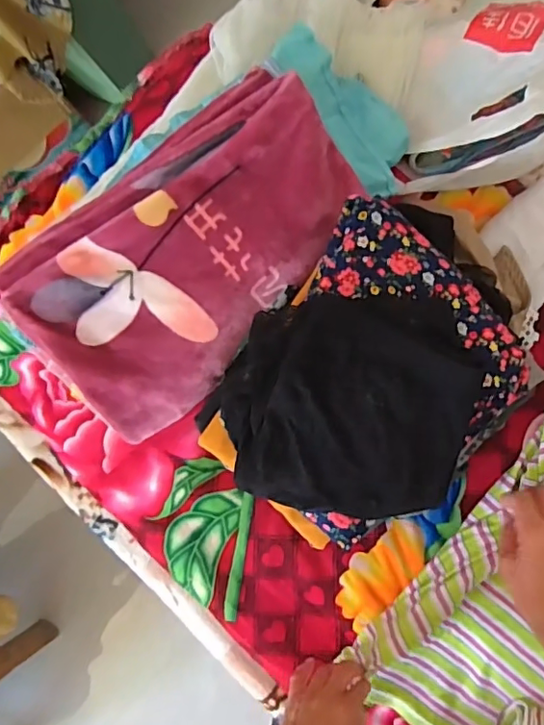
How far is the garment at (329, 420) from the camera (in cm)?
44.1
